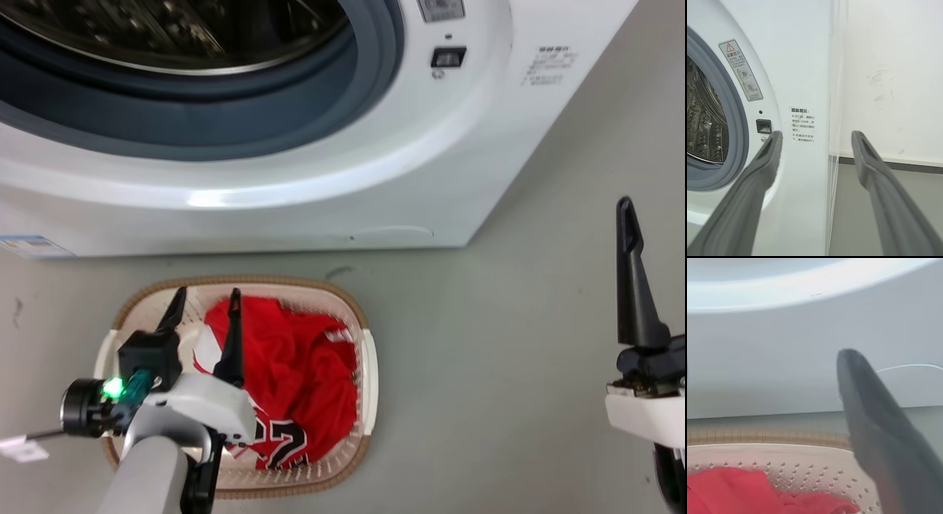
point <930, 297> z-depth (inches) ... 11.3
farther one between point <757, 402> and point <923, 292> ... point <757, 402>
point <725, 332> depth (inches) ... 11.3
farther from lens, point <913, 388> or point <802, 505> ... point <913, 388>
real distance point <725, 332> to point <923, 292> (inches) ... 5.8
